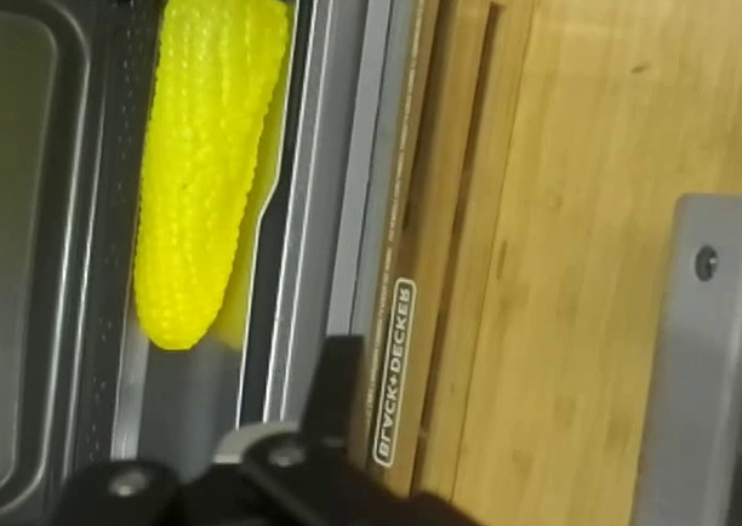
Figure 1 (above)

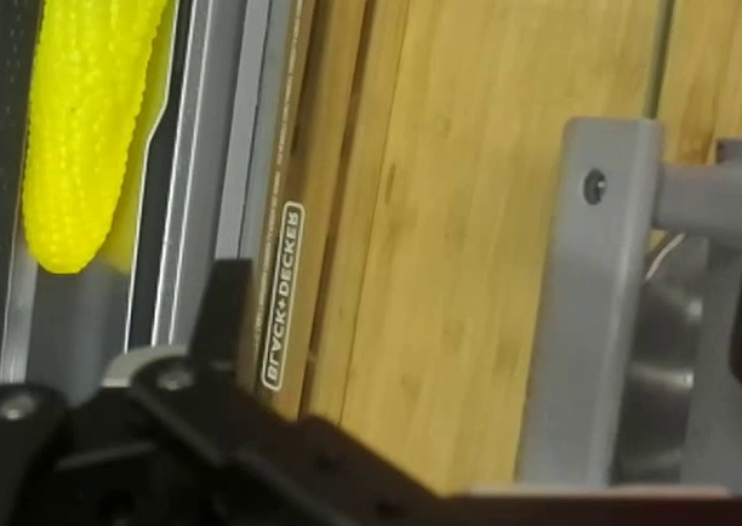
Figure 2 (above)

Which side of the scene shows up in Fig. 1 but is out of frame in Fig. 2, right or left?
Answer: left
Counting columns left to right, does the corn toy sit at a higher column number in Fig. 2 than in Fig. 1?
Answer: no
